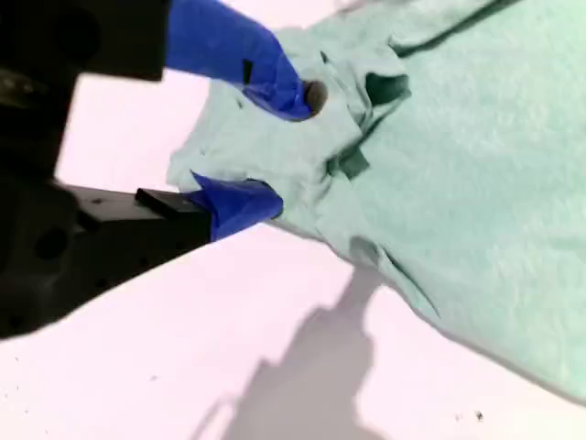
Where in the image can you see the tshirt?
[458, 183]

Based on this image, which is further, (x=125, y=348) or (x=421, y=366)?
(x=125, y=348)

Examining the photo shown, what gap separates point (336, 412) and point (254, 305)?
0.06 m

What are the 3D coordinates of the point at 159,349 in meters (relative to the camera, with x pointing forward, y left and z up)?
(0.224, 0.086, -0.085)

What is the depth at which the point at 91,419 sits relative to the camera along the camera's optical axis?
238 mm

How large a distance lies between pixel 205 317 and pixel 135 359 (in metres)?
0.06

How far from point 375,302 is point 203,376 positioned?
104 mm

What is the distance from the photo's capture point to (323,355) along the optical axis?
173mm

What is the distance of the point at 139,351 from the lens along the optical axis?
0.23 m

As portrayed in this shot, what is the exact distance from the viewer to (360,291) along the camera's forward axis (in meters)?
0.17

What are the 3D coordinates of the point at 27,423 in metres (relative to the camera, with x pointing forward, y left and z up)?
(0.259, 0.182, -0.148)

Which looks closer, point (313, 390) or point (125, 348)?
point (313, 390)

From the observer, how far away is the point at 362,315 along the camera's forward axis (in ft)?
0.55

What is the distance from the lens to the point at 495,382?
0.14 metres

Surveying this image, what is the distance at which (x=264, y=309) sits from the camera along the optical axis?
19.4 centimetres

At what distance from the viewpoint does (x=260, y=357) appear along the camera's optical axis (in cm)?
19.0

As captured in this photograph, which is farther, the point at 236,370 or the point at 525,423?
the point at 236,370

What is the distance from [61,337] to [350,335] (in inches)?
8.19
